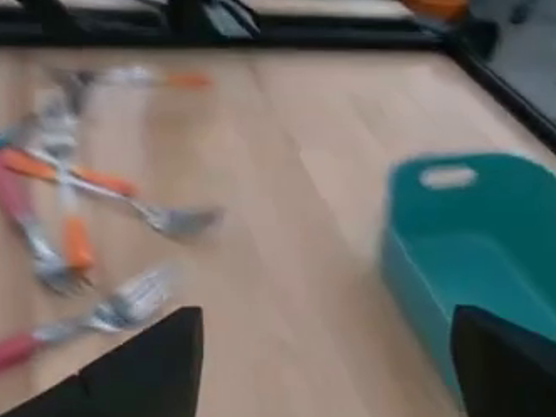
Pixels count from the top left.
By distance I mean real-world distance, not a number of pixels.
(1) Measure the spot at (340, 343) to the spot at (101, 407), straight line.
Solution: 31 cm.
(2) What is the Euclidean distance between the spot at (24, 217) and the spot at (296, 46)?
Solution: 42 cm.
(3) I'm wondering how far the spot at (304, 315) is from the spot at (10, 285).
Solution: 20 cm.
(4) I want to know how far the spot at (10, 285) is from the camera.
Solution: 35 cm.
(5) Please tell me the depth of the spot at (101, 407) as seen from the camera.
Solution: 6 cm.
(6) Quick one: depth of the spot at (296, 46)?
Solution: 70 cm.
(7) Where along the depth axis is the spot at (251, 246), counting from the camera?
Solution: 42 cm.
